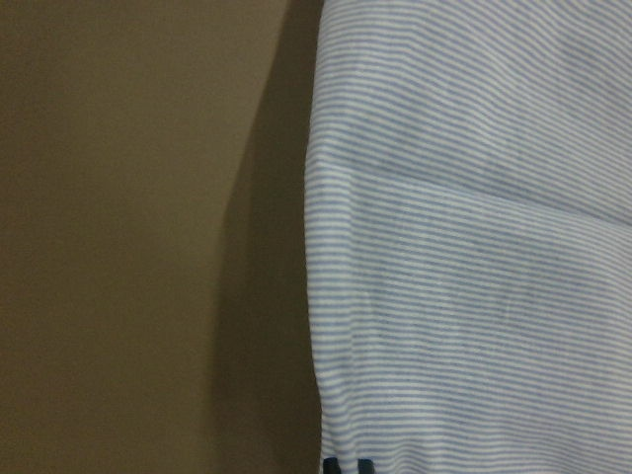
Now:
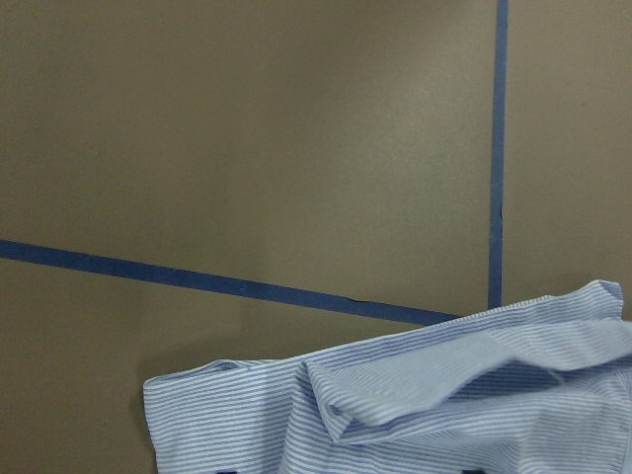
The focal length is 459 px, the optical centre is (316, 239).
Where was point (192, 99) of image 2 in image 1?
out of view
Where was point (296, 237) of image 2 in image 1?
out of view
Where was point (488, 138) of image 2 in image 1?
out of view
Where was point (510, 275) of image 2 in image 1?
out of view
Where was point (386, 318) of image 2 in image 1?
out of view
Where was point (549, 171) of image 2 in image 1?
out of view
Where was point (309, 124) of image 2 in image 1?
out of view
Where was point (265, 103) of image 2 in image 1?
out of view
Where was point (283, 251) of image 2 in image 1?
out of view
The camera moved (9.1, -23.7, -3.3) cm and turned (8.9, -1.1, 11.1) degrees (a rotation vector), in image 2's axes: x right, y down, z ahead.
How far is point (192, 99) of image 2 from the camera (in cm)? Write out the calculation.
In image 1: out of view, so can't triangulate
Estimated depth ≈ 29.1 cm
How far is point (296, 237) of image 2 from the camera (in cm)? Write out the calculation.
In image 1: out of view, so can't triangulate
Estimated depth ≈ 28.6 cm
